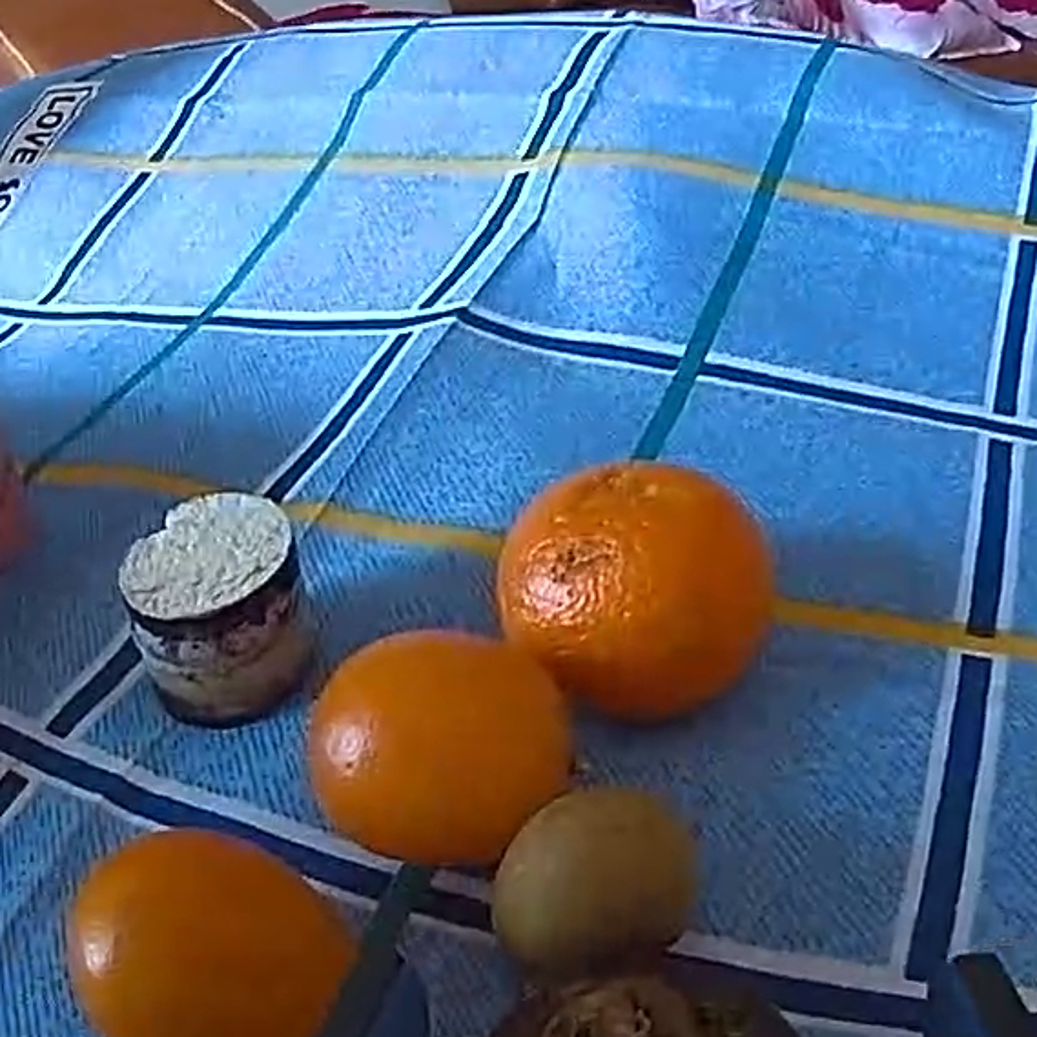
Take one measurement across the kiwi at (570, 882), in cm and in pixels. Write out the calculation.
Actual span ≈ 2.7 cm
Opposite edges: (494, 882), (697, 882)
Span in the image = 697 − 494 = 203 px
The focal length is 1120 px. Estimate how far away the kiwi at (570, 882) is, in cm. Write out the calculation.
Depth = focal length × actual span ÷ span in the image = 1120 × 2.7 ÷ 203 = 14.9 cm
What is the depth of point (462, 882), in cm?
16.4
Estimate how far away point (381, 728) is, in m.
0.155
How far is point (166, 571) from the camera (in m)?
0.178
